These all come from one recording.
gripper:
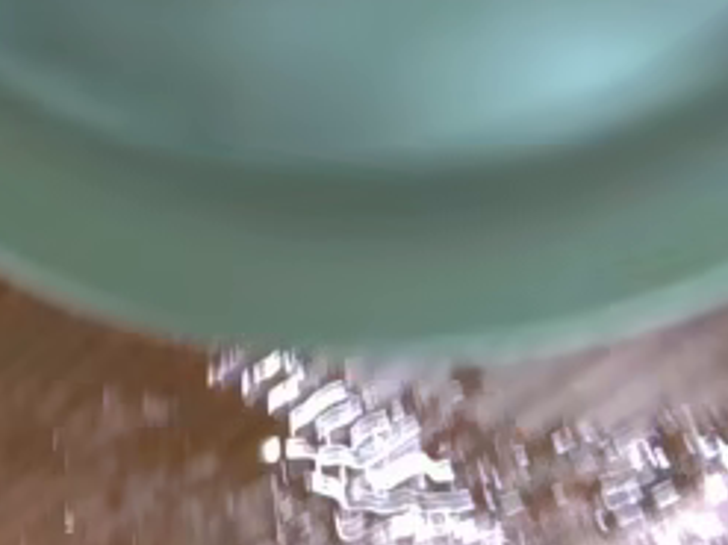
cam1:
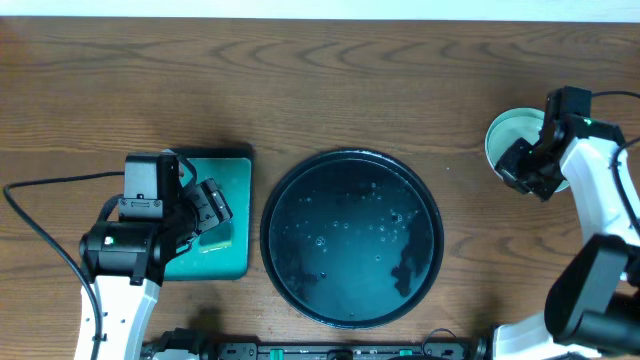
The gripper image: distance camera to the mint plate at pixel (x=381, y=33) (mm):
149
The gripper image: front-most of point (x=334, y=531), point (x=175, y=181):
point (x=175, y=181)
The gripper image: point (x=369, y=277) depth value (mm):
153
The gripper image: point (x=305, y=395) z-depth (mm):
176
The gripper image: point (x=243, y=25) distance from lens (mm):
147
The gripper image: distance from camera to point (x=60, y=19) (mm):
145
